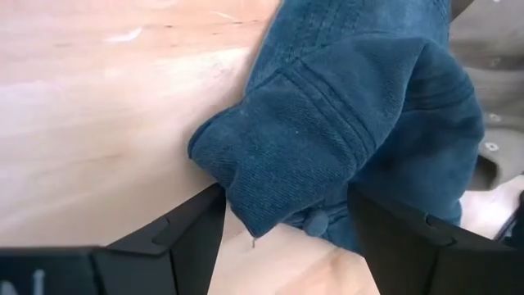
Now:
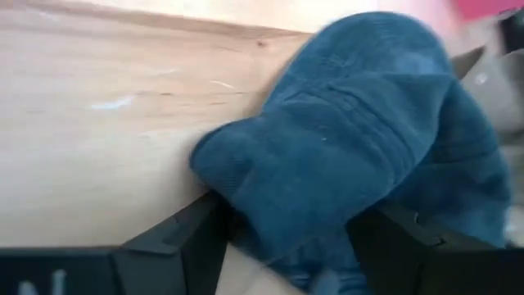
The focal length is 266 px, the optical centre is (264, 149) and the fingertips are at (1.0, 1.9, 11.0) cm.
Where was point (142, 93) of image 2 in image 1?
[148, 26]
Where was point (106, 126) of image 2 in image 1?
[121, 57]
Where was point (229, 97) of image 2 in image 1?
[227, 26]
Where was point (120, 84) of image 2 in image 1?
[128, 18]
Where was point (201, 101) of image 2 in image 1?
[201, 31]
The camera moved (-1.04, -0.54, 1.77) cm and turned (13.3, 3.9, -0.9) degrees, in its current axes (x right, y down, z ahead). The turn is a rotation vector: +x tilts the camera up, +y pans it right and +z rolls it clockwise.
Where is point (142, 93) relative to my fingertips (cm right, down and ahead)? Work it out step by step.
Match in image 1: (148, 26)
Lens distortion: small
Without the rotation = (148, 26) rotated by (-13.3, -3.9, 0.9) degrees = (137, 90)
Disparity in x = 137 - 142 = -5 px, too small to triangulate
Depth: about 9.8 cm
Right of the camera = (x - centre x) * depth / focal length = (142 - 264) * 9.8 / 266 = -4.5 cm
Down from the camera = (y - centre y) * depth / focal length = (93 - 149) * 9.8 / 266 = -2.1 cm
Offset = (right, down, depth) - fingertips = (-4.5, -2.1, 9.8) - (1.0, 1.9, 11.0) = (-5.5, -4.0, -1.2) cm
Between the fingers? no
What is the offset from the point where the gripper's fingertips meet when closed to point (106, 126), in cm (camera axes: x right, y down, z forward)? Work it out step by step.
Match in image 1: (121, 57)
Lens distortion: small
Without the rotation = (121, 57) rotated by (-13.3, -3.9, 0.9) degrees = (106, 118)
Disparity in y = 118 - 126 = -8 px, too small to triangulate
Depth: about 9.0 cm
Right of the camera = (x - centre x) * depth / focal length = (106 - 264) * 9.0 / 266 = -5.3 cm
Down from the camera = (y - centre y) * depth / focal length = (126 - 149) * 9.0 / 266 = -0.8 cm
Offset = (right, down, depth) - fingertips = (-5.3, -0.8, 9.0) - (1.0, 1.9, 11.0) = (-6.3, -2.7, -2.0) cm
Between the fingers? no
